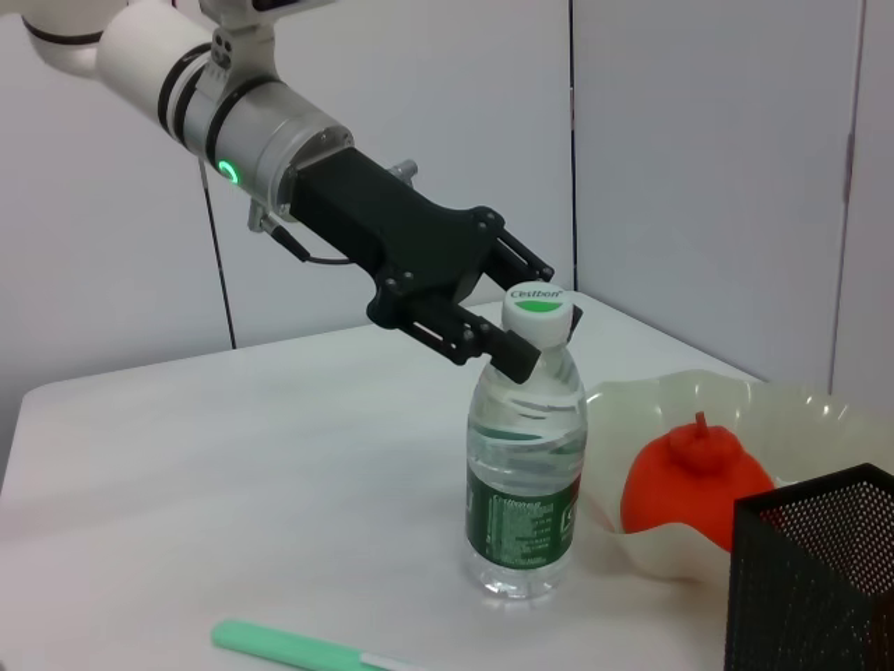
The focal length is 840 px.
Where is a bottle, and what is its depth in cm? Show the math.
Location: (528, 475)
Opposite edges: (524, 597), (529, 281)
Size in pixels = √((529 − 524)² + (597 − 281)²) = 316 px
Physical size ≈ 16.8 cm
Distance from the camera = focal length × physical size ÷ size in pixels = 840 × 16.8 ÷ 316 = 44.7 cm
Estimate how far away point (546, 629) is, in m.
0.441
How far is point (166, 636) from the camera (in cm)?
45.6
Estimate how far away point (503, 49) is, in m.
0.882
